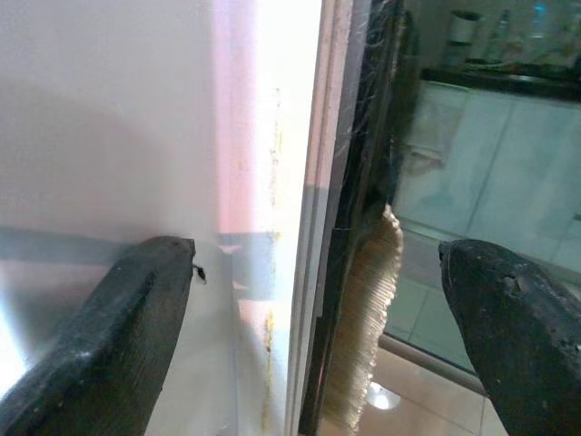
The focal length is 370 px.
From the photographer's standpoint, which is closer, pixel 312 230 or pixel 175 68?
pixel 175 68

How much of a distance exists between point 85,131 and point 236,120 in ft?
0.14

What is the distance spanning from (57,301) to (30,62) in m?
0.05

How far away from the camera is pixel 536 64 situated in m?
0.86

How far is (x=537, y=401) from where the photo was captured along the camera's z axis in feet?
0.21

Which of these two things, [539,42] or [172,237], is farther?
[539,42]

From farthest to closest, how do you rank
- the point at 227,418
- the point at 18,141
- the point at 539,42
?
the point at 539,42
the point at 227,418
the point at 18,141

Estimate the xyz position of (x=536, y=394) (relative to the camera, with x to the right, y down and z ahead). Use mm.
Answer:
(43, 32, 65)

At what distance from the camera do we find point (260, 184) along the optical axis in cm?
11.1

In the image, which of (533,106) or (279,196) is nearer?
(279,196)

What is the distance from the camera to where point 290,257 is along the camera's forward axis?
0.402ft

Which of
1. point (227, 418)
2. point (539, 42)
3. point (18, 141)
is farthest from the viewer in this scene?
point (539, 42)

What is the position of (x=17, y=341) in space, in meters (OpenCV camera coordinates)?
(-0.053, 0.025, 0.071)

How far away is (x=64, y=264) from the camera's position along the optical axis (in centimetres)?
7.7

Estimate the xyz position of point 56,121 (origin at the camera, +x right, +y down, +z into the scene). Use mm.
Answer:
(-44, -17, 68)

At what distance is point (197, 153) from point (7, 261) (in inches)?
1.91

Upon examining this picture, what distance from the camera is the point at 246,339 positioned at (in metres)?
0.15

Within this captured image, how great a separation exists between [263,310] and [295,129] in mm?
71

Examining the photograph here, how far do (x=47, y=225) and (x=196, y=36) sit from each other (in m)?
0.05

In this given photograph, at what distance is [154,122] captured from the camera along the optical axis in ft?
0.28

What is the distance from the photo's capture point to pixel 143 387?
0.07 meters

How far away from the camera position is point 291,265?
12.4 centimetres

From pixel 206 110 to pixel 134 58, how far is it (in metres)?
0.02
